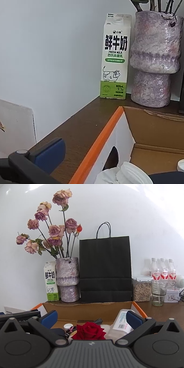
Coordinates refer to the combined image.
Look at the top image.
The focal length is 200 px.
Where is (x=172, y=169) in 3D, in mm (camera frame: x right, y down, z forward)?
(115, 117, 266)

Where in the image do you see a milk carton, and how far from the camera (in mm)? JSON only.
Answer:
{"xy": [114, 60], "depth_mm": 534}

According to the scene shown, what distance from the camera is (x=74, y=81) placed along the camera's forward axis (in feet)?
2.381

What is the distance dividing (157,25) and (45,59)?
0.462 metres

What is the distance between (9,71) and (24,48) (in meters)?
0.151

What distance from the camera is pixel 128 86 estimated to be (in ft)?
1.898

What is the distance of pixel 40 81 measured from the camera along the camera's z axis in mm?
796

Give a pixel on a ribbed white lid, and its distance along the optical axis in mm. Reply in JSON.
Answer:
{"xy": [134, 180], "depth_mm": 187}

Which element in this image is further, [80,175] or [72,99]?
[72,99]

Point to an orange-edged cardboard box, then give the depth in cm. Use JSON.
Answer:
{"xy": [102, 141], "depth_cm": 22.0}

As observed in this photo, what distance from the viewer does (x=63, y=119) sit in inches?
31.43

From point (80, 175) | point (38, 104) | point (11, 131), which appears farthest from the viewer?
point (11, 131)

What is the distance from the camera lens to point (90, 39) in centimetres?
65.6

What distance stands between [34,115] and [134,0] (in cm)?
63.9

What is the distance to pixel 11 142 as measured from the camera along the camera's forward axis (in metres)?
0.999

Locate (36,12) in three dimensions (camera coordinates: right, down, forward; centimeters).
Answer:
(-22.4, -30.4, 72.3)

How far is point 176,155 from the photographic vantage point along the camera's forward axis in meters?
0.299

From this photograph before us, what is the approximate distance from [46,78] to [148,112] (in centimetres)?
54.8

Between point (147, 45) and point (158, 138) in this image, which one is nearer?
point (158, 138)

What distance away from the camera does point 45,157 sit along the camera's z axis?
11.6cm
